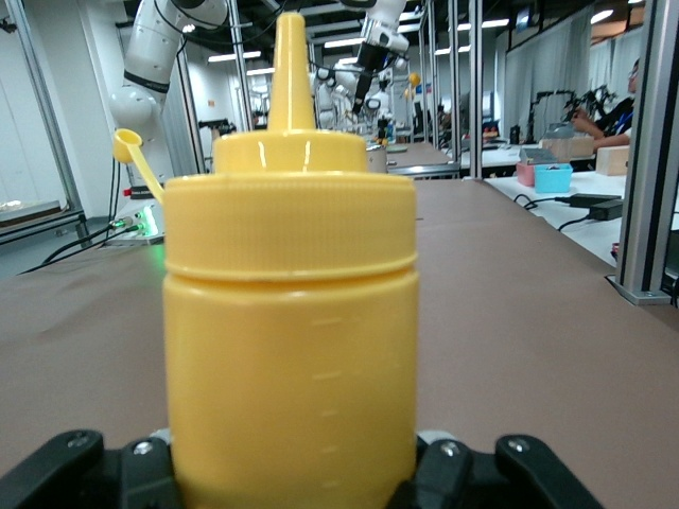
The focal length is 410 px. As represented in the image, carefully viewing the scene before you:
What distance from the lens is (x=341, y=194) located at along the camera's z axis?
7.4 cm

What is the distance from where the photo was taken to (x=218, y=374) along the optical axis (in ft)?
0.250

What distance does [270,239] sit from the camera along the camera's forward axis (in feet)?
0.237

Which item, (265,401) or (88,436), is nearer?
(265,401)

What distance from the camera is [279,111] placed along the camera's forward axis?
96 millimetres

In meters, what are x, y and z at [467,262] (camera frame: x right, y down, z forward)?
(0.219, 0.011, 0.717)

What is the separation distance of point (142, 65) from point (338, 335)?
1.175 meters

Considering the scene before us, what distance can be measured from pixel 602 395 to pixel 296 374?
0.384 meters

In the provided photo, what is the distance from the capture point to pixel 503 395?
1.216 feet

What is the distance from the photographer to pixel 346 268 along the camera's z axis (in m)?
0.075

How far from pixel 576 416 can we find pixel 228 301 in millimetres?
360

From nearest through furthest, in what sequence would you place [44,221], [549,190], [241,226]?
[241,226], [549,190], [44,221]

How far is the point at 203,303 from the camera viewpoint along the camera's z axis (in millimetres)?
76

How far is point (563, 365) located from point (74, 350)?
1.923ft

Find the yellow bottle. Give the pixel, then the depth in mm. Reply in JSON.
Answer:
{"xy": [289, 319], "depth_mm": 72}

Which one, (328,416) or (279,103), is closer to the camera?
(328,416)

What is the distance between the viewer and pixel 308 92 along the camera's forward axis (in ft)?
0.327

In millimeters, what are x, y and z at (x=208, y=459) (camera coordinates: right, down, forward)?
(-27, 41, 82)
